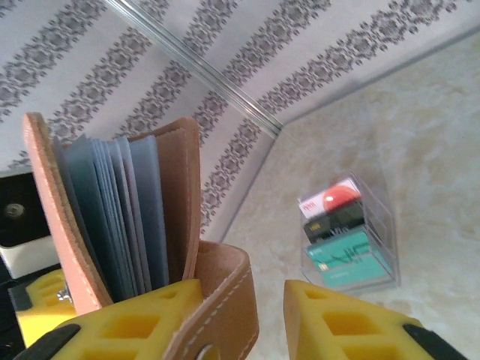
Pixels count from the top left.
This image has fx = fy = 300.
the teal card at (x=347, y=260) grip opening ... 2.3 in
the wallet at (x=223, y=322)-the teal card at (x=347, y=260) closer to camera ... The wallet
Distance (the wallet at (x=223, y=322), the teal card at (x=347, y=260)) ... 11.9 in
